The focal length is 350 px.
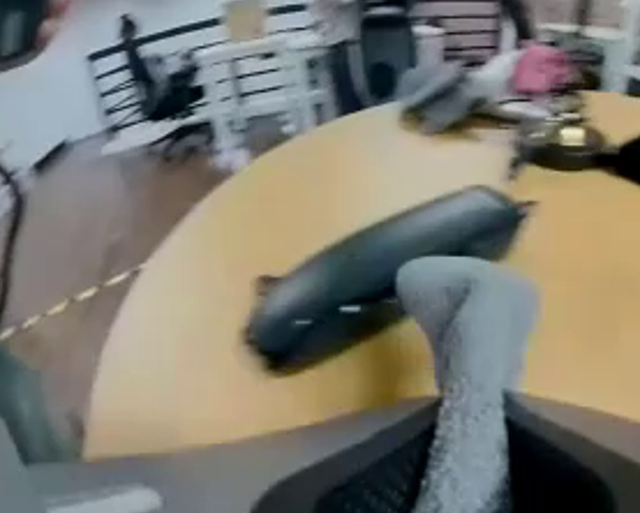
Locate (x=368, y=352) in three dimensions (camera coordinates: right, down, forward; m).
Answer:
(0.028, 0.060, 0.219)

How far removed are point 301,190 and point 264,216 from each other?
0.055 metres

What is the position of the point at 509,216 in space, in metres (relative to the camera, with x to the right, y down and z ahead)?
(0.119, -0.025, 0.198)

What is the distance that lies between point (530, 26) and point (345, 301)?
90.25 inches

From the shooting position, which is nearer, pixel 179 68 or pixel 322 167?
pixel 322 167

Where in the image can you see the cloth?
(467, 405)

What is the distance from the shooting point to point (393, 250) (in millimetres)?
204

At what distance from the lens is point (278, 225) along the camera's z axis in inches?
14.21

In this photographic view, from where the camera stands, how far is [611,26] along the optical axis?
1.665m

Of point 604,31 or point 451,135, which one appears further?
point 604,31

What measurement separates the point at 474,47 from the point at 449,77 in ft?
12.985

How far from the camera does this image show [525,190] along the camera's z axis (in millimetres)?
306

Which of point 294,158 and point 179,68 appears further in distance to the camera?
point 179,68

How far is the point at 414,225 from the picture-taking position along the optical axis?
209mm

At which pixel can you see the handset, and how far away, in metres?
[380,266], 0.202 metres

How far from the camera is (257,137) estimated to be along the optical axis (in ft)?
10.014

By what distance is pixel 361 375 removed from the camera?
0.685 feet

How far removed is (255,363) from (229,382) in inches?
0.77

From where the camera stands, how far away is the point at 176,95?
2870mm
